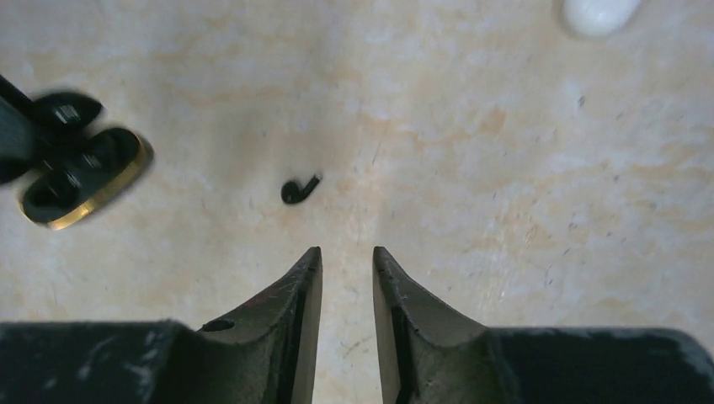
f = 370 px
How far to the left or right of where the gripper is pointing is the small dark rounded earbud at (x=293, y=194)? Left by 4.3 cm
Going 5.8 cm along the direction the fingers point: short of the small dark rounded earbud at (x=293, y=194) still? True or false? True
